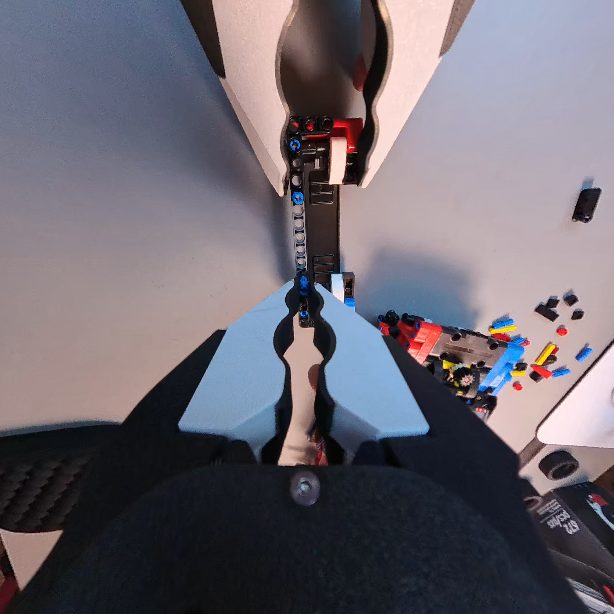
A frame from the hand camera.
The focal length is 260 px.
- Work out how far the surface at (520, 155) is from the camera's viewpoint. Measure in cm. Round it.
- 17 centimetres.
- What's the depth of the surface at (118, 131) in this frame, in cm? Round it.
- 14 centimetres.
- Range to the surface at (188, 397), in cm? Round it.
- 7 centimetres.
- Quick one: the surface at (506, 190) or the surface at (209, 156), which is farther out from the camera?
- The surface at (506, 190).
